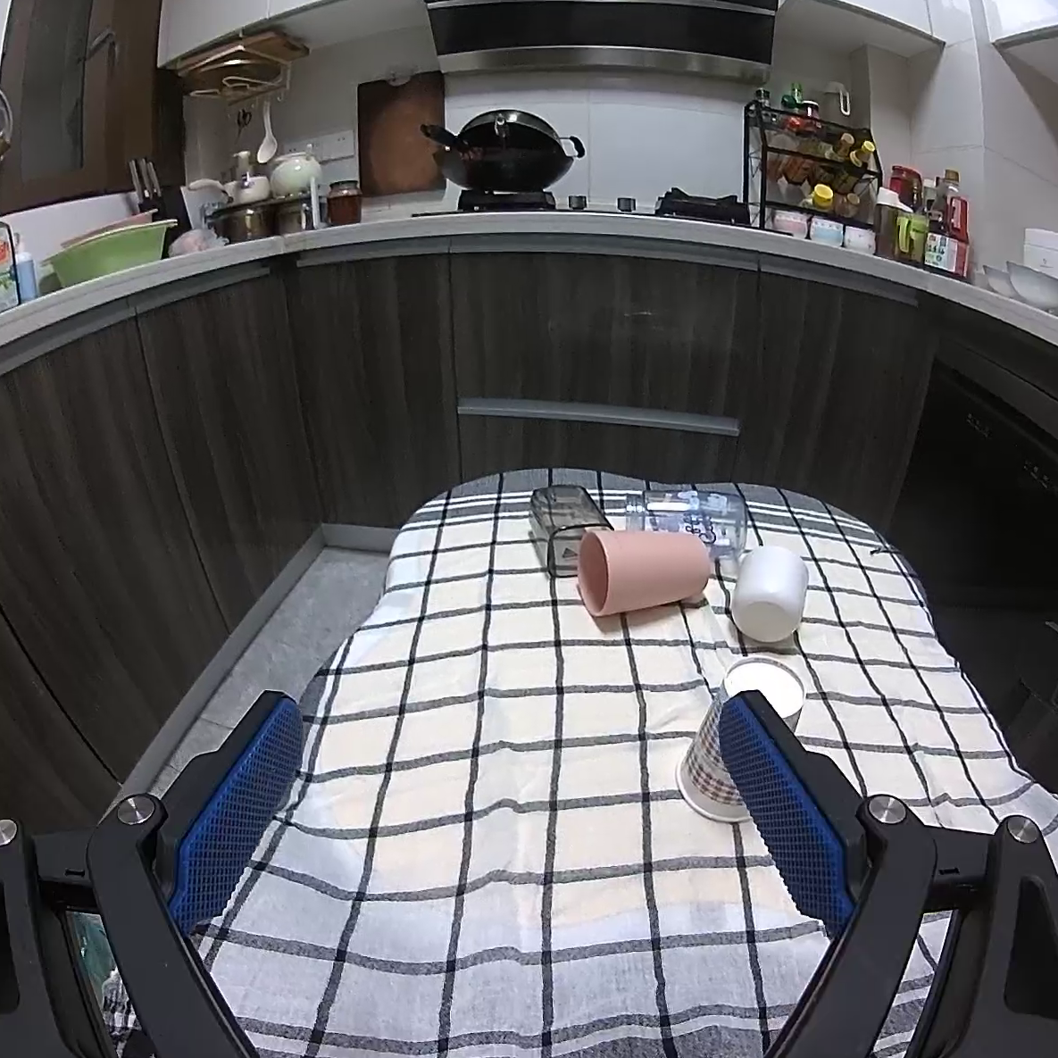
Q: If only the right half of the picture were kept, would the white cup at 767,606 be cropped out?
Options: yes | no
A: no
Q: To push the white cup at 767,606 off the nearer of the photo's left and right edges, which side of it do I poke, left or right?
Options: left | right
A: left
